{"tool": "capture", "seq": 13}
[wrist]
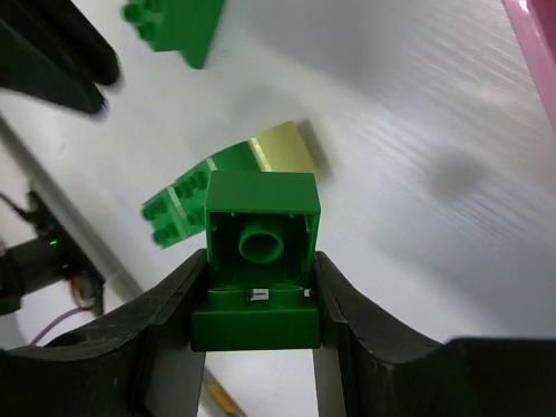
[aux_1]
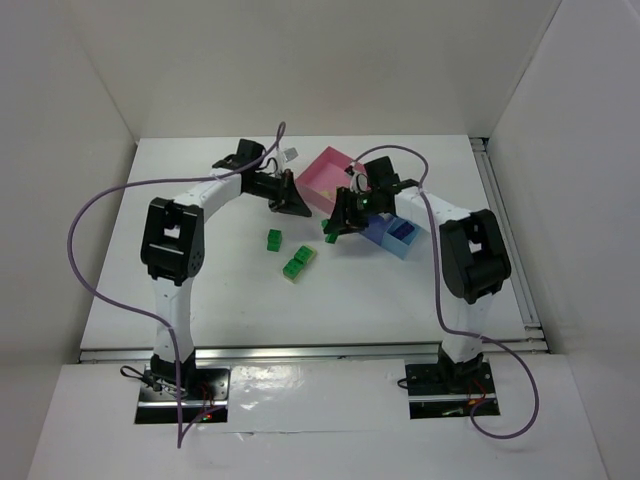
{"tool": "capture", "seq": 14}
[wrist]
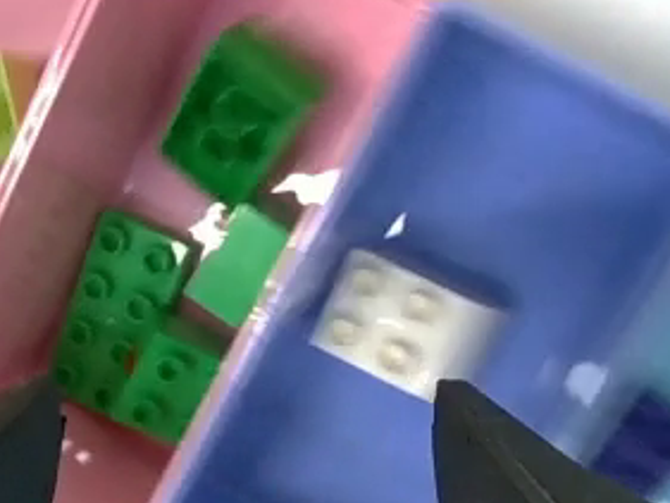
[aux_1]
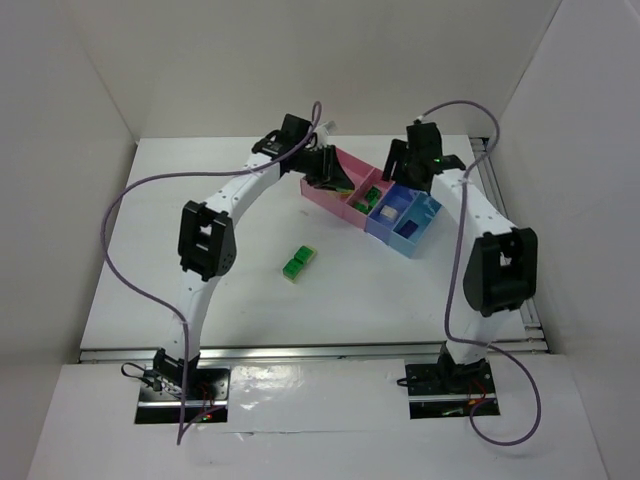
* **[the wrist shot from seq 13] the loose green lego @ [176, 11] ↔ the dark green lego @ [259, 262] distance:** 6 in
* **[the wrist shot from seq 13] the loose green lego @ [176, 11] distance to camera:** 9 in
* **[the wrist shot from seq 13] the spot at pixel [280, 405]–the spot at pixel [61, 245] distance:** 14 in
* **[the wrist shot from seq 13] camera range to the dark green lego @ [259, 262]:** 5 in
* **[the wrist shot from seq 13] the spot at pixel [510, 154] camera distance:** 6 in
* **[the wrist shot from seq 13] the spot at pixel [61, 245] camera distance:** 21 in
